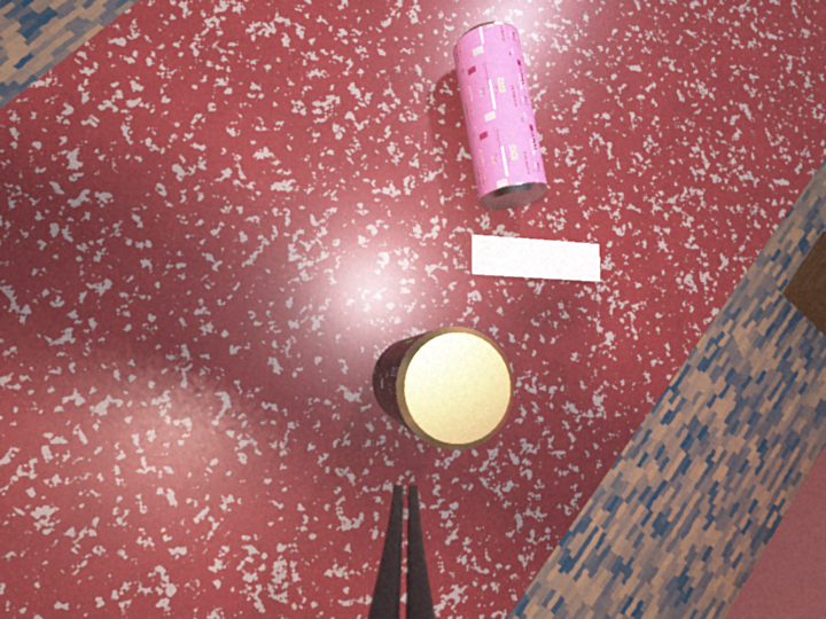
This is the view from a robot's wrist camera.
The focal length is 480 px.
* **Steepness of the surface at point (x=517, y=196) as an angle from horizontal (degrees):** 90 deg
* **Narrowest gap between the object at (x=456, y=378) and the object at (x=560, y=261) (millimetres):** 65 mm
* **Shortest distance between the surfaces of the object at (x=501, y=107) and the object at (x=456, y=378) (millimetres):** 114 mm
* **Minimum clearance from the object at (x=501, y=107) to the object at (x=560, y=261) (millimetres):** 22 mm
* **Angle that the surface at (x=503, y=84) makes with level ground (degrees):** 9 deg
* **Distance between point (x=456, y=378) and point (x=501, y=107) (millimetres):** 218 mm
